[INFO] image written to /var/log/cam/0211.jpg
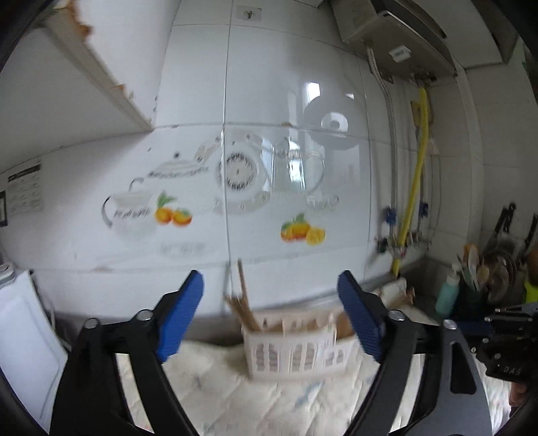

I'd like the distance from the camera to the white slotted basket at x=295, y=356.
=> I'd say 28.7 centimeters.
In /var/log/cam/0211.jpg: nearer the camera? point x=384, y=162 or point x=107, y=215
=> Point x=107, y=215.
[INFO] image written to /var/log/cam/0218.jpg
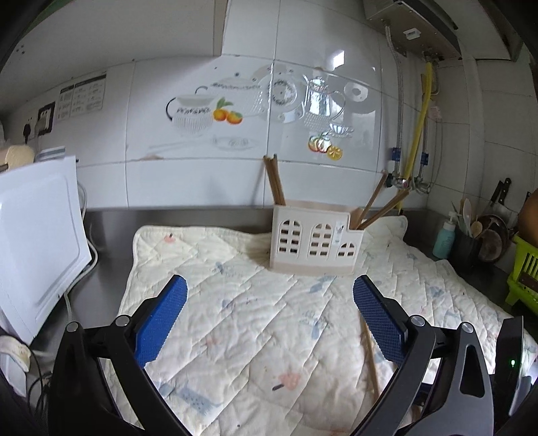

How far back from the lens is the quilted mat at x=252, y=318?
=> About 28.9 centimeters from the camera.
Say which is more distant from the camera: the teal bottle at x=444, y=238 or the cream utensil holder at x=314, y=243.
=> the teal bottle
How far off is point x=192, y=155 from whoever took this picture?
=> Maybe 41.2 centimeters.
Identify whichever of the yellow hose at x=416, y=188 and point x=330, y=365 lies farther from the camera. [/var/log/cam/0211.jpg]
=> The yellow hose at x=416, y=188 is more distant.
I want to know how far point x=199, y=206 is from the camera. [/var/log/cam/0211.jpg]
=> Point x=199, y=206 sits about 33.6 centimeters away.
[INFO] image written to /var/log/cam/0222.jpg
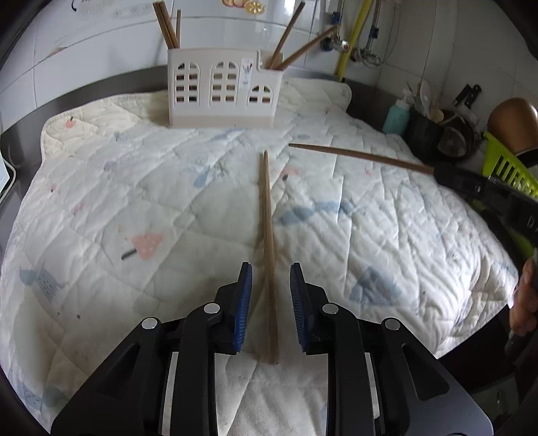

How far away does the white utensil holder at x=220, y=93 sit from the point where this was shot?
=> About 28.1 centimeters.
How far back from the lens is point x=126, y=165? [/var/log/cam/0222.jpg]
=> Point x=126, y=165 sits about 21.4 centimeters away.
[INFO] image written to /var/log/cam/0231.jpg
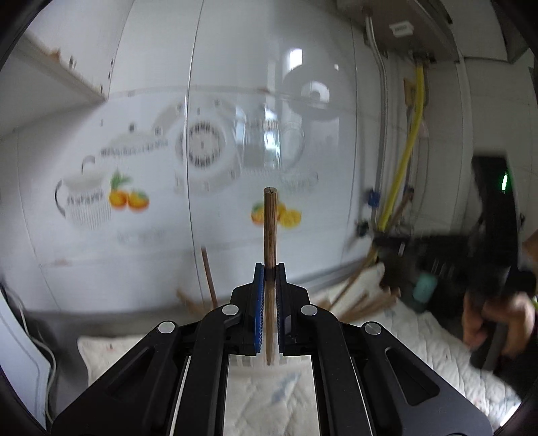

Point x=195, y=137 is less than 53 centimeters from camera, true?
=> Yes.
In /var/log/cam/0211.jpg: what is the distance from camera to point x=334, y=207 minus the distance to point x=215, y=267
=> Roughly 6.1 centimeters.
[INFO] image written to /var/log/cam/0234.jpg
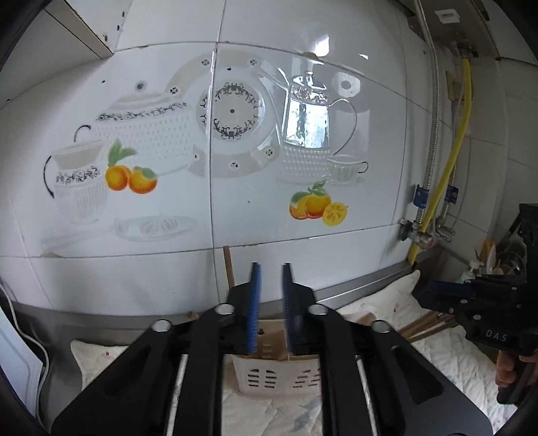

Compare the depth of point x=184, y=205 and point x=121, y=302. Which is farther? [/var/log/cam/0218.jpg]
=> Point x=184, y=205.
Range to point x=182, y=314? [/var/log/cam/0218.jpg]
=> 27.5 centimeters from the camera.
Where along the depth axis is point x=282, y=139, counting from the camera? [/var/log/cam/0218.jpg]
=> Estimated at 45.2 centimeters.
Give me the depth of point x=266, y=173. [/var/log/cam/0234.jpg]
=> I'd estimate 24.0 centimeters.
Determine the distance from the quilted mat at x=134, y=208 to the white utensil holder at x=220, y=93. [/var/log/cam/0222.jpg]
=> Approximately 22.8 centimeters.
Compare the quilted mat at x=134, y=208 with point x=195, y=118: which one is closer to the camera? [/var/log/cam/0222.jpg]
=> Going with the quilted mat at x=134, y=208.
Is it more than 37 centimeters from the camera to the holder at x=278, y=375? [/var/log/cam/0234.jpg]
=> No.
